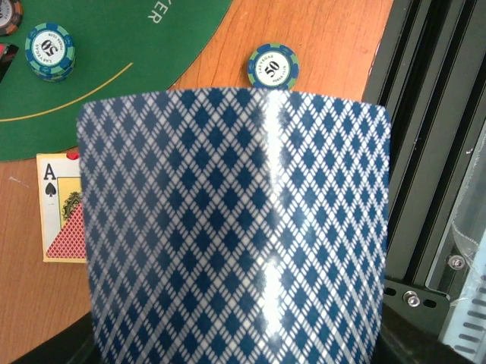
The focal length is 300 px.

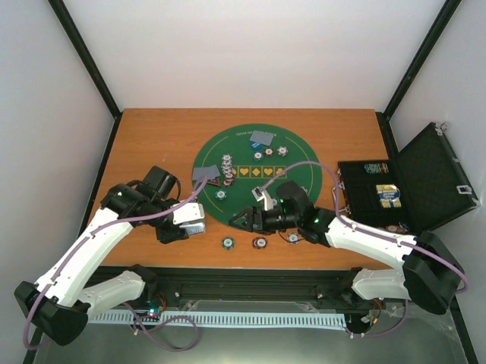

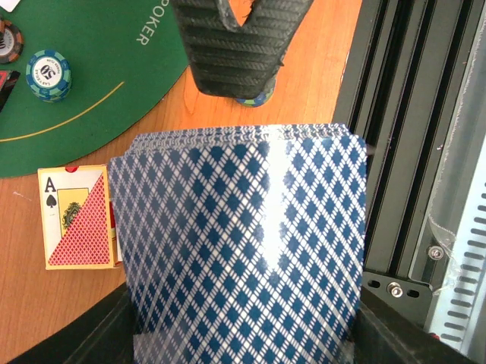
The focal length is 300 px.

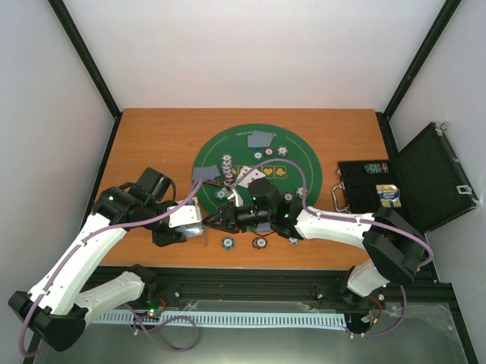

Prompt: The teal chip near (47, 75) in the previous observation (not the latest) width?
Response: Approximately 4.2cm.

